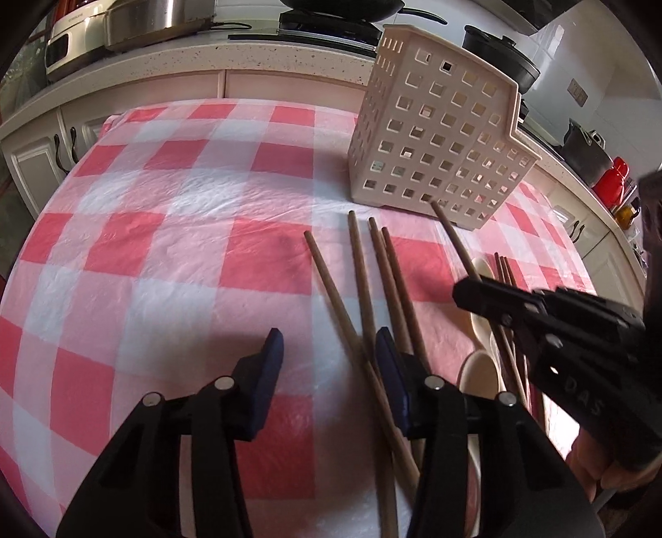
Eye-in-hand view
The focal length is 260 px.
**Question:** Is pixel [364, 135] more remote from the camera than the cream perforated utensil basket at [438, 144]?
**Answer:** Yes.

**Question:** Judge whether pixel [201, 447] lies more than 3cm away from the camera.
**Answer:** Yes.

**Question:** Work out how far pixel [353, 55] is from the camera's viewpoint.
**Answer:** About 25.6cm.

